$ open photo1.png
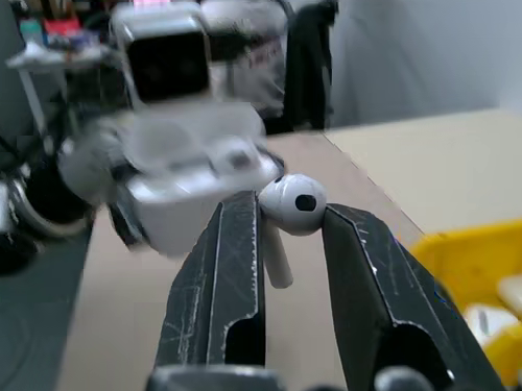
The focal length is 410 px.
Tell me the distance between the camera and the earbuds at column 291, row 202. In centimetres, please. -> 9.4 centimetres
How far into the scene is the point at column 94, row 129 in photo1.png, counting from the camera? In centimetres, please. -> 28.2 centimetres
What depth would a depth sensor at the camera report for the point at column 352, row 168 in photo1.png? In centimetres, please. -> 60.9 centimetres
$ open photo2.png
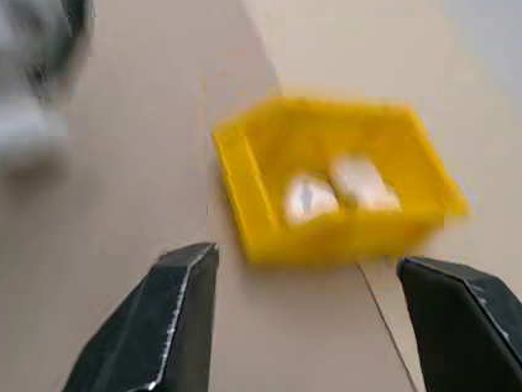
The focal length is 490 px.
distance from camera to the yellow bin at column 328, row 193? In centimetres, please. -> 39.5 centimetres
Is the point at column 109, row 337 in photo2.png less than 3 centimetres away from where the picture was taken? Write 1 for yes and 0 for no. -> 0
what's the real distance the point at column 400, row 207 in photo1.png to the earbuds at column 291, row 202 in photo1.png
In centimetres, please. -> 44.1 centimetres
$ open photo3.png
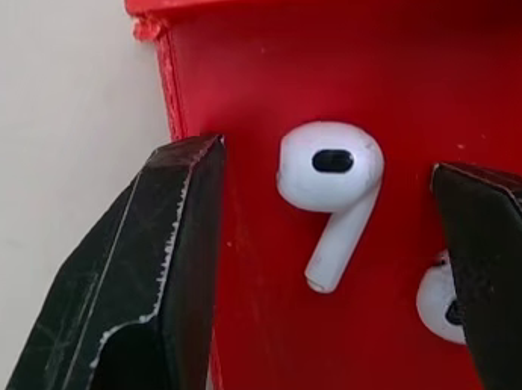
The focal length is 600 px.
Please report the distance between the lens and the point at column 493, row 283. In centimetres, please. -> 7.9 centimetres
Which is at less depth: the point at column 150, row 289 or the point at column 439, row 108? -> The point at column 150, row 289
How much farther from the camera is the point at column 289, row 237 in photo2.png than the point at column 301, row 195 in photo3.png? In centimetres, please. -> 21.4 centimetres
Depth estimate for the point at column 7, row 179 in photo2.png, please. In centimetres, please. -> 31.3 centimetres
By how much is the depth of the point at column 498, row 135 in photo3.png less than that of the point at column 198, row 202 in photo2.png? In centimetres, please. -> 25.3 centimetres
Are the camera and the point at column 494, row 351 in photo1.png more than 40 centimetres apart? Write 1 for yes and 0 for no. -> 0
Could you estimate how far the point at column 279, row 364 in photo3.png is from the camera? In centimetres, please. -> 12.1 centimetres
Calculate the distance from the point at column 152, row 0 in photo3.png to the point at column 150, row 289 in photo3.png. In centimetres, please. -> 3.5 centimetres
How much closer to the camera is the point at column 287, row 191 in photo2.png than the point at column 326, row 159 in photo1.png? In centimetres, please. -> 24.6 centimetres
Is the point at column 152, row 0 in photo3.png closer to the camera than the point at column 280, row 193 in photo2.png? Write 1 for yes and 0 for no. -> 1
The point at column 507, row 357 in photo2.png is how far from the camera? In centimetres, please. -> 6.0 centimetres
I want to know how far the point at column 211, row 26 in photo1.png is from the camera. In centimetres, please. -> 20.5 centimetres
